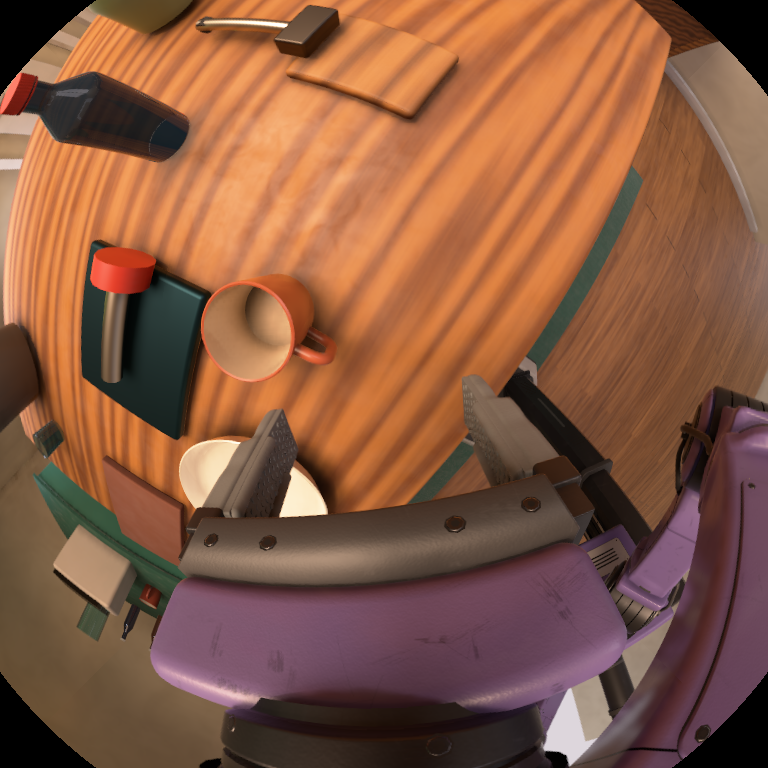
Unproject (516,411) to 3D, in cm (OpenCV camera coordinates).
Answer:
(5.2, 1.1, 10.5)

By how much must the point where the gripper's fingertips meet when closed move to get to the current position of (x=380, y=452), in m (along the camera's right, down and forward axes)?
(0.000, 0.079, 0.245)

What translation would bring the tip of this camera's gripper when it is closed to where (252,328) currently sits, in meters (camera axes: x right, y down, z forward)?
(-0.148, -0.081, 0.156)

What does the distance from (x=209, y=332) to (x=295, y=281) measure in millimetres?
103

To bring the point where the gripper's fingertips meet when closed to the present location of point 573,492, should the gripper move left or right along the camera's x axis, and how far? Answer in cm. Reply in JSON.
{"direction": "right", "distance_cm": 5.7}

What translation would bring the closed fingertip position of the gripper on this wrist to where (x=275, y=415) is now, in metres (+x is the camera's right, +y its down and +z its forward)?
(-0.051, -0.001, -0.011)

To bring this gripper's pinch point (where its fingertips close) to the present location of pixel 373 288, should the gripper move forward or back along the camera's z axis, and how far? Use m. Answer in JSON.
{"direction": "forward", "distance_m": 0.149}

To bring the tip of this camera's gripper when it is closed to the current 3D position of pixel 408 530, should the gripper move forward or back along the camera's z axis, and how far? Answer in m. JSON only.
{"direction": "back", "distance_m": 0.096}

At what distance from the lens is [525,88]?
0.185 m

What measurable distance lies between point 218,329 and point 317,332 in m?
0.103

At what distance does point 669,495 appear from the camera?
2.200 metres

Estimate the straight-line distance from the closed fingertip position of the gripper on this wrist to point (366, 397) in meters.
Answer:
0.207

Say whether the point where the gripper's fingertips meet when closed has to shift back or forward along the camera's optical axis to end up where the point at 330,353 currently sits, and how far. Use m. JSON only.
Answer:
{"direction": "forward", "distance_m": 0.109}

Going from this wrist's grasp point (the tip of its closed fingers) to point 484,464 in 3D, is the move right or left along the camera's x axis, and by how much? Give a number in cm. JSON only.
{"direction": "right", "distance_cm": 4.8}

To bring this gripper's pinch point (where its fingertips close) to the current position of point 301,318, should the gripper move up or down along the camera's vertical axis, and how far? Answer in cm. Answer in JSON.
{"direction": "up", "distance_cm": 7.6}

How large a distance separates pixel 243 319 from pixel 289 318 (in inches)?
4.64

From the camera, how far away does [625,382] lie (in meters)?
1.441

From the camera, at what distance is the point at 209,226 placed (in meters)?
0.257

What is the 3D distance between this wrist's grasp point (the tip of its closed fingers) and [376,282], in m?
0.193

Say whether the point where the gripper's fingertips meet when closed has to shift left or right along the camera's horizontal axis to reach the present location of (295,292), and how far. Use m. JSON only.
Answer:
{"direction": "left", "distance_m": 0.078}
